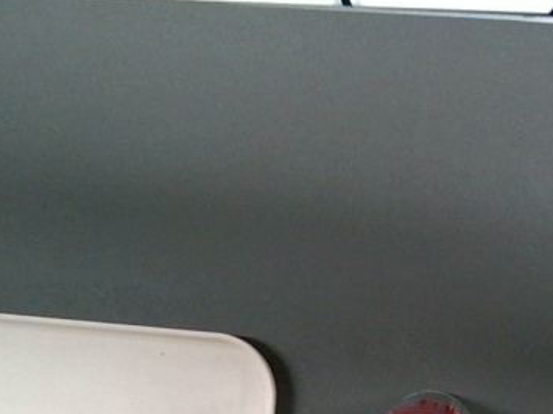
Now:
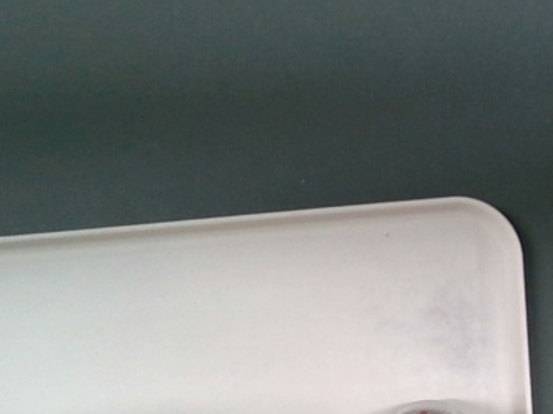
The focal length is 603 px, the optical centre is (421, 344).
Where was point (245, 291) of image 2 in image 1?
[25, 385]
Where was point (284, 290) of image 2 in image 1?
[61, 389]
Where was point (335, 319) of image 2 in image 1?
out of view
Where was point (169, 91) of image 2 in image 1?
out of view
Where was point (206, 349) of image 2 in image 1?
out of view
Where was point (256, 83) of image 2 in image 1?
[61, 193]
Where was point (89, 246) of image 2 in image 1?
out of view
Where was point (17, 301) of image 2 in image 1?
out of view
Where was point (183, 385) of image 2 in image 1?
out of view
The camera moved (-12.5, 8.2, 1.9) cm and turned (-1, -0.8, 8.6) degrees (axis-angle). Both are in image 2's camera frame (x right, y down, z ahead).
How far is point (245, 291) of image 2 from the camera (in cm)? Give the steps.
Match in image 1: (25, 385)
Lens distortion: small
Corrected for the turn = (25, 385) rotated by (1, 0.8, -8.6) degrees = (47, 432)
Disparity in x = 47 - 245 = -198 px
Pixels from centre = 47 - 421 = -374 px
Depth = (focal length · move right - pixels from centre · move ahead) / disparity = (603 · (-12.5) - (-374) · 1.9) / (-198) = (-7537.5 - (-710.6)) / (-198) = -6826.9 / (-198) = 34.5 cm
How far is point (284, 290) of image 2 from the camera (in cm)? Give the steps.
Match in image 1: (61, 389)
Lens distortion: small
Corrected for the turn = (61, 389) rotated by (1, 0.8, -8.6) degrees = (83, 430)
Disparity in x = 83 - 284 = -201 px
Pixels from centre = 83 - 421 = -338 px
Depth = (focal length · move right - pixels from centre · move ahead) / disparity = (603 · (-12.5) - (-338) · 1.9) / (-201) = (-7537.5 - (-642.2)) / (-201) = -6895.3 / (-201) = 34.3 cm
